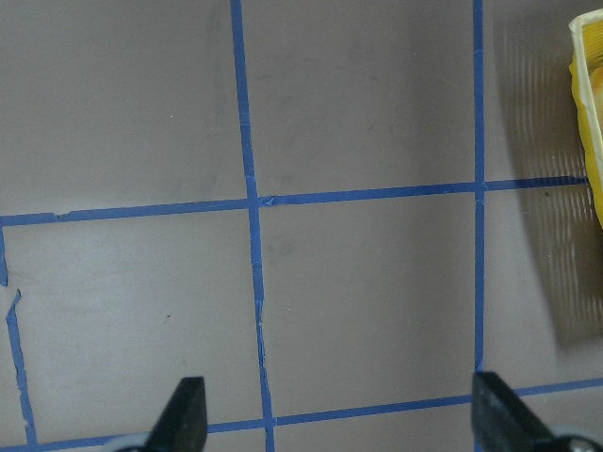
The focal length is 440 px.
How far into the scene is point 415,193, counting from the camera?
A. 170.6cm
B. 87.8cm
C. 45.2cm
C.
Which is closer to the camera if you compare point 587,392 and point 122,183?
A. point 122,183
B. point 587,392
A.
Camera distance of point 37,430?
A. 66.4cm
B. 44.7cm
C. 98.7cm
B.
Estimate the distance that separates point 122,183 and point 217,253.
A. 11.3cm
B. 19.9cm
A.
